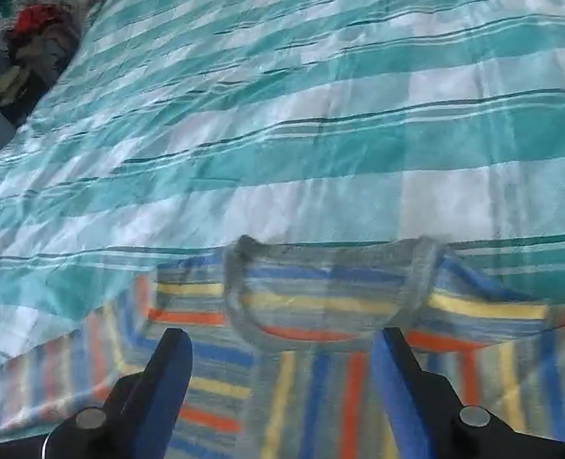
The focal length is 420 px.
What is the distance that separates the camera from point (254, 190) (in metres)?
0.428

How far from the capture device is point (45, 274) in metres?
0.527

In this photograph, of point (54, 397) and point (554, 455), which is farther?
point (54, 397)

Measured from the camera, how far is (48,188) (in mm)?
729

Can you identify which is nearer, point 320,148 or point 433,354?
point 433,354

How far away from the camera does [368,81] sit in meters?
0.470

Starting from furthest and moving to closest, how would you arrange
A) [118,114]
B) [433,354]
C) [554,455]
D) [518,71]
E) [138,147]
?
[118,114]
[138,147]
[518,71]
[433,354]
[554,455]

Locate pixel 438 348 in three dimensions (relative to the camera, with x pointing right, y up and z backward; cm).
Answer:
(10.4, -8.0, -25.5)

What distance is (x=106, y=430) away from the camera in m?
0.069

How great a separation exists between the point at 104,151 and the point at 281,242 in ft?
1.591

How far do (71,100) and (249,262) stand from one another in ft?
3.380

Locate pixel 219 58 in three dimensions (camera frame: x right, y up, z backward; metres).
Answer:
(-0.120, 0.325, -0.732)

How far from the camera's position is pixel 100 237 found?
0.517 meters

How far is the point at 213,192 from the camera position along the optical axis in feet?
1.510

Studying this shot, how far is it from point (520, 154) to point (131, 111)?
69.5 centimetres

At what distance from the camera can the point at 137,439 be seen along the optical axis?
0.231ft

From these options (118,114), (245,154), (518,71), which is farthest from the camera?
(118,114)

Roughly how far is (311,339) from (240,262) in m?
0.106

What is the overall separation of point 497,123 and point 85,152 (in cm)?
71.8

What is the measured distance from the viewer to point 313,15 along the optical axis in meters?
0.682

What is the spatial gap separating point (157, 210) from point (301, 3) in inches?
21.07

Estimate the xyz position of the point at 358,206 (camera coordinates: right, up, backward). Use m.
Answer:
(0.066, 0.020, -0.355)
